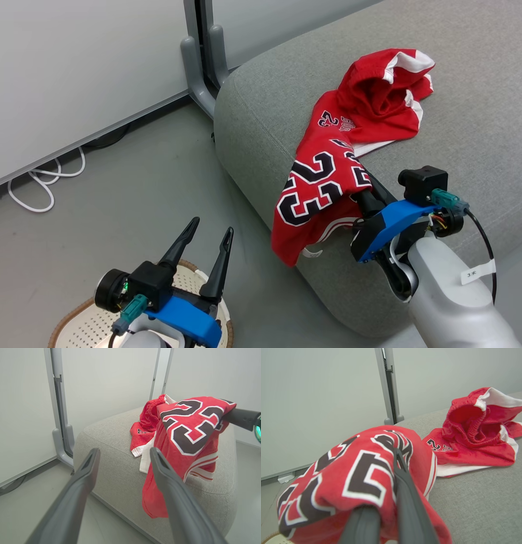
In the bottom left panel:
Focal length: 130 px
1. Could you estimate how far the seat seen at (107, 437) is from the camera? [cm]
44
2. Is it the case that point (8, 358) is closer to the camera than the jersey seen at (188, 432)?
no
3. What is the direct line distance between the jersey seen at (188, 432) and point (57, 464)? [cm]
83
